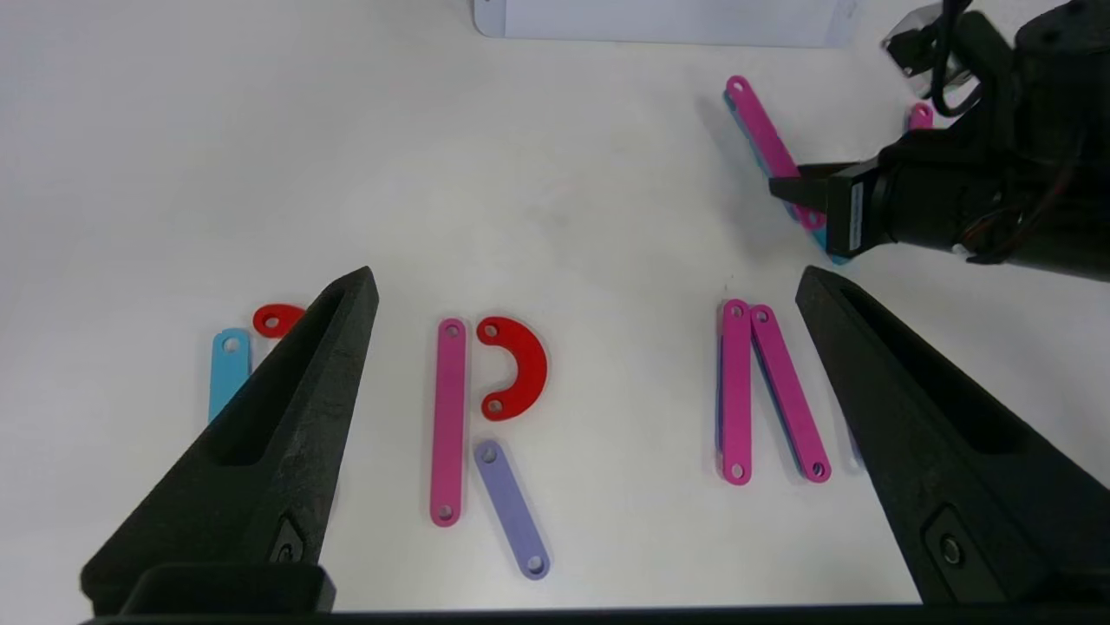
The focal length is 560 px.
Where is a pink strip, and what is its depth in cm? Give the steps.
Position in the image: (445, 506)
Edge pixels: (444, 526), (454, 319)
Apparent size = sqrt((454 - 444)**2 + (526 - 319)**2) = 207 px
Physical size ~ 12.9 cm
Depth = focal length * physical size / apparent size = 560 * 12.9 / 207 = 34.9 cm
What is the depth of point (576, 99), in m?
0.454
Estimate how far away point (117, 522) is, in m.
0.307
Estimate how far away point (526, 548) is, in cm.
33.8
